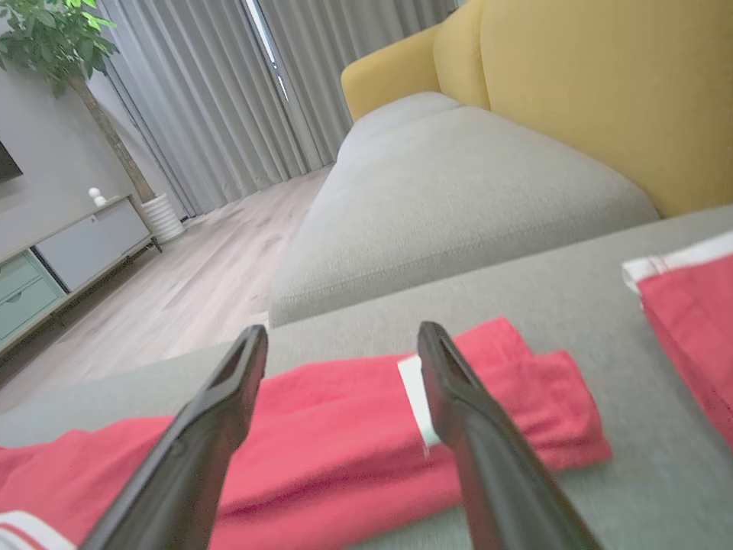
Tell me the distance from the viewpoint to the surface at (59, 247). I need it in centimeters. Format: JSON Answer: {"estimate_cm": 201.3}
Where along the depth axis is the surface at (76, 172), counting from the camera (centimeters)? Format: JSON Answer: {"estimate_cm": 267.1}
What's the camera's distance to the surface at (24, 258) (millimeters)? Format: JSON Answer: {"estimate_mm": 1808}
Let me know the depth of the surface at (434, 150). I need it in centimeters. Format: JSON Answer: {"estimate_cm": 86.3}
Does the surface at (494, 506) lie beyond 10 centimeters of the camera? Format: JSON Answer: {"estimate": false}
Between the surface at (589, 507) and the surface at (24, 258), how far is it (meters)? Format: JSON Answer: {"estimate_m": 2.511}
